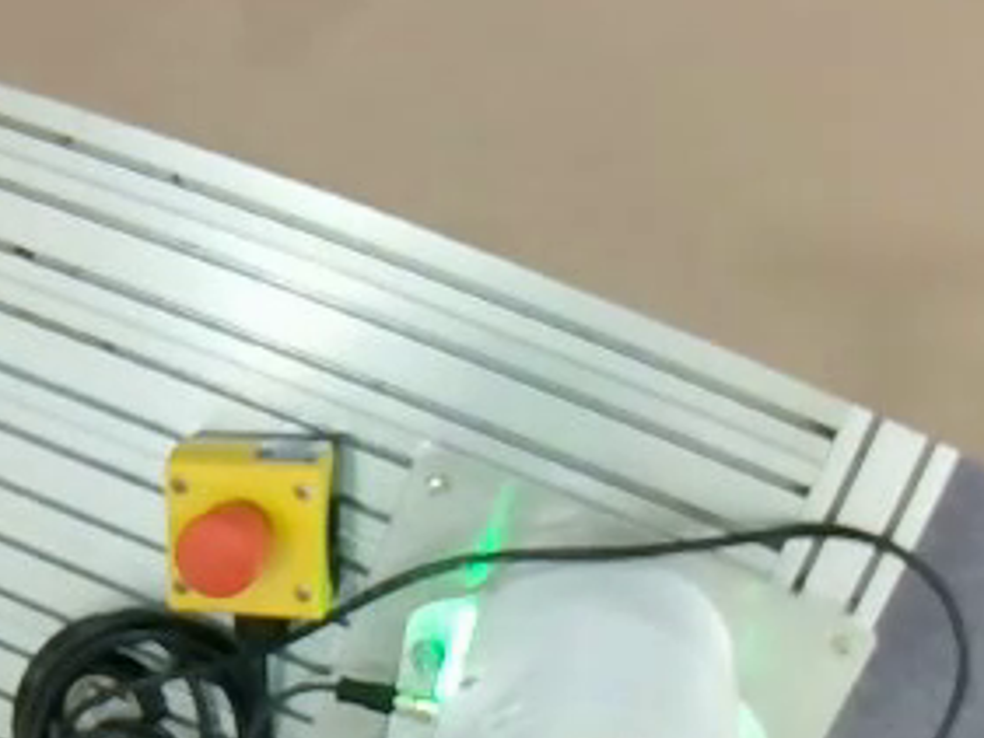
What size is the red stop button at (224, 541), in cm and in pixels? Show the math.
Actual size ≈ 3.9 cm
Opposite edges: (224, 505), (224, 596)
Apparent size = 596 - 505 = 91 px
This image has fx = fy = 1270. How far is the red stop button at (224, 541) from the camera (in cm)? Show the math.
Distance = focal length · actual size / apparent size = 1270 · 3.9 / 91 = 54.4 cm
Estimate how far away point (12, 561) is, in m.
0.664
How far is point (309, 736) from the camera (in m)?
0.651
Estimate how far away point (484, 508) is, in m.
0.601
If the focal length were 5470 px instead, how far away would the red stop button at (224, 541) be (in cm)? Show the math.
Distance = focal length · actual size / apparent size = 5470 · 3.9 / 91 = 234.4 cm
